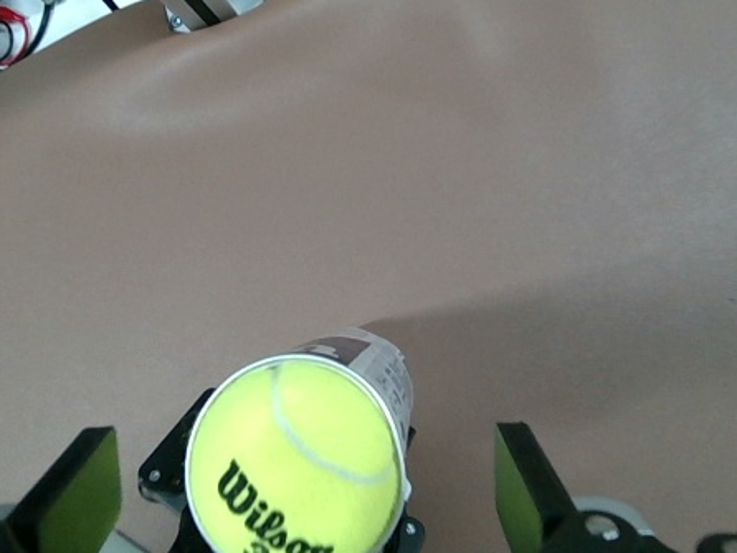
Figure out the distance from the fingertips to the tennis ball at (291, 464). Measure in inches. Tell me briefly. The tennis ball at (291, 464) is located 0.5 in from the end effector's fingertips.
